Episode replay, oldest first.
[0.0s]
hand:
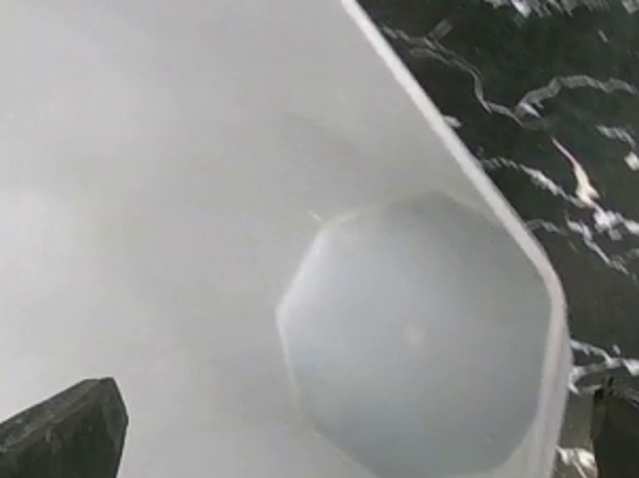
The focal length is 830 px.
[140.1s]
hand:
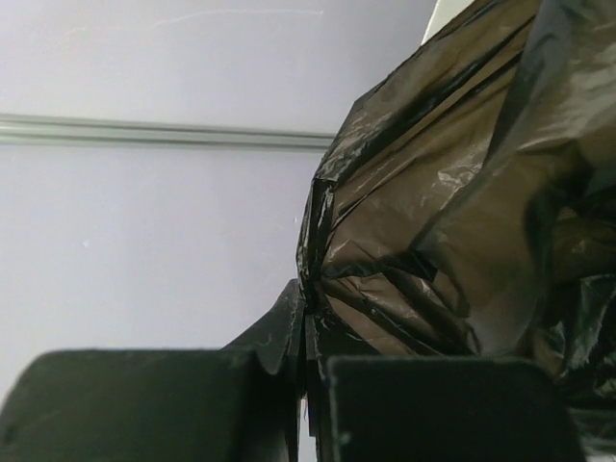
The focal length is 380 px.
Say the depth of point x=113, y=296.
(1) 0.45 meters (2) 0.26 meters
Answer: 1
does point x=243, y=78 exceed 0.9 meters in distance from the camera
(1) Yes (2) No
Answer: 2
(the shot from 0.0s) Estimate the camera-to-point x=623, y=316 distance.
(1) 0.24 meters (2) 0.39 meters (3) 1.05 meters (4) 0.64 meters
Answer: 2
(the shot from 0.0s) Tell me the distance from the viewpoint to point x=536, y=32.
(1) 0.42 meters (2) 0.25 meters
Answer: 1
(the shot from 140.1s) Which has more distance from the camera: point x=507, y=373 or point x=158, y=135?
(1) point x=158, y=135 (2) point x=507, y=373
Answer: 1
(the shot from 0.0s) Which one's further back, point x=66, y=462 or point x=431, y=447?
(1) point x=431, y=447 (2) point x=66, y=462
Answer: 1
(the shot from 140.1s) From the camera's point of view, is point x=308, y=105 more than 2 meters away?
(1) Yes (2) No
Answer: 2
